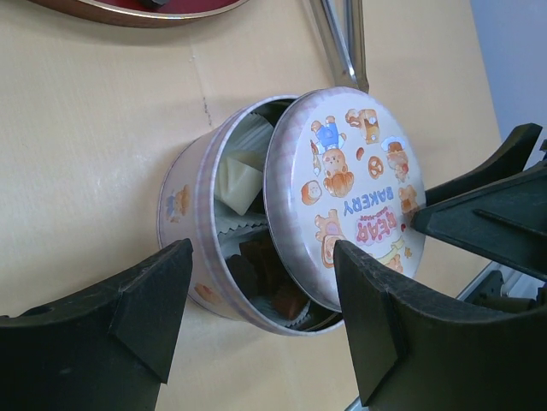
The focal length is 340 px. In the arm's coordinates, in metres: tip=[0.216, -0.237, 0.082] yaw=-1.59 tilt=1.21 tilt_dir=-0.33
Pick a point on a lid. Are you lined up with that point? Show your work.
Lid: at (343, 177)
Going straight down, the gripper lands at: (191, 257)
Error right in the picture ≈ 0.049 m
Error up in the picture ≈ 0.039 m
Picture right, in the arm's axes = (cos(yaw), sin(yaw)) = (cos(-1.59), sin(-1.59)) = (-0.019, -1.000)
Picture up, in the arm's axes = (-sin(yaw), cos(yaw)) = (1.000, -0.019)
Move = error right · picture right + error up · picture up = 0.049 · (-0.019, -1.000) + 0.039 · (1.000, -0.019) = (0.038, -0.050) m
Target = tip + move = (0.216, -0.237) + (0.038, -0.050) = (0.254, -0.287) m
Distance to move = √(0.038² + (-0.050)²) = 0.063 m
Lined up (within 0.02 m)? 0.063 ≥ 0.02, so no
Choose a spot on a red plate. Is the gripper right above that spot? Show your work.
Red plate: at (111, 12)
Going straight down, the gripper lands at: (191, 257)
Error right in the picture ≈ -0.063 m
Error up in the picture ≈ 0.121 m
Picture right, in the arm's axes = (cos(yaw), sin(yaw)) = (cos(-1.59), sin(-1.59)) = (-0.019, -1.000)
Picture up, in the arm's axes = (-sin(yaw), cos(yaw)) = (1.000, -0.019)
Move = error right · picture right + error up · picture up = -0.063 · (-0.019, -1.000) + 0.121 · (1.000, -0.019) = (0.122, 0.061) m
Target = tip + move = (0.216, -0.237) + (0.122, 0.061) = (0.338, -0.176) m
Distance to move = √(0.122² + 0.061²) = 0.136 m
Lined up (within 0.02 m)? 0.136 ≥ 0.02, so no
